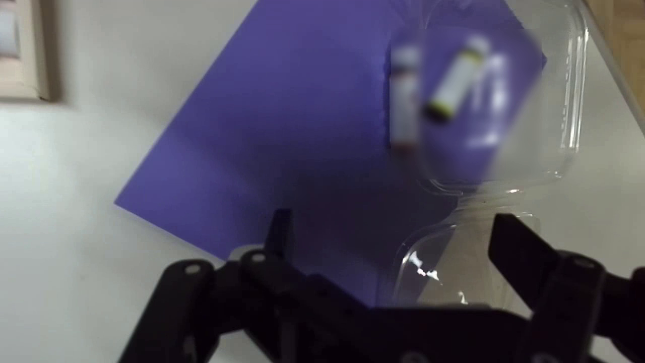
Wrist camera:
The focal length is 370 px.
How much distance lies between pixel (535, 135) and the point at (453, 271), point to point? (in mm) 170 millimeters
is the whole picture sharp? no, it's a bit soft overall and the small cylinders near the top are quite blurry.
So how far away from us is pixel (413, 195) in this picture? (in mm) 331 millimeters
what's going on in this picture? a black gripper is over a pale surface with a purple sheet, a clear plastic container and a couple of blurry small cylinders, plus part of a light wooden frame or tray in the corner.
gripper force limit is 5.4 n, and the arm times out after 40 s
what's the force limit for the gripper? 5.4 n
